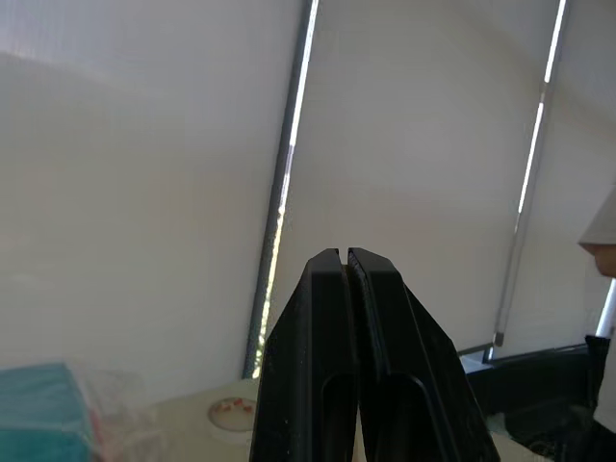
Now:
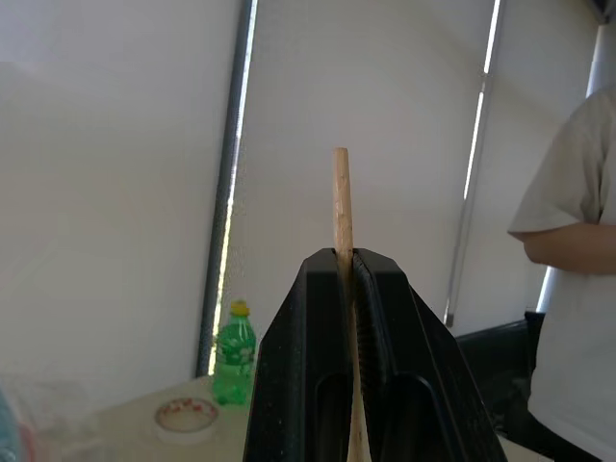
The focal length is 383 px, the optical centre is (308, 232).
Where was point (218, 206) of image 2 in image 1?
[271, 215]
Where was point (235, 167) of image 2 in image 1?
[288, 176]
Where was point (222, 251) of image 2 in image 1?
[272, 261]
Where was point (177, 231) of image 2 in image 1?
[231, 235]
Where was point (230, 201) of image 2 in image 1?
[282, 210]
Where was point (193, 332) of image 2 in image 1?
[242, 335]
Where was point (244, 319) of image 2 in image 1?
hidden
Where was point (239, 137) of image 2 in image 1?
[293, 145]
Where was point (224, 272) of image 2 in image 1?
[273, 278]
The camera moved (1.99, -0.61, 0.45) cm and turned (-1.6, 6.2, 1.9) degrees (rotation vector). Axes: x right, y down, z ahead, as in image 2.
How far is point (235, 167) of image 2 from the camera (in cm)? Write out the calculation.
In image 1: (288, 176)
Lens distortion: small
Without the rotation = (288, 176) rotated by (1.6, -6.2, -1.9) degrees = (244, 166)
Disparity in x = 244 − 235 = 9 px, too small to triangulate
Estimated depth ≈ 86.9 cm
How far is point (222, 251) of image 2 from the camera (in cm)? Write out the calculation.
In image 1: (272, 261)
Lens distortion: small
Without the rotation = (272, 261) rotated by (1.6, -6.2, -1.9) degrees = (231, 253)
Disparity in x = 231 − 222 = 9 px, too small to triangulate
Estimated depth ≈ 88.6 cm
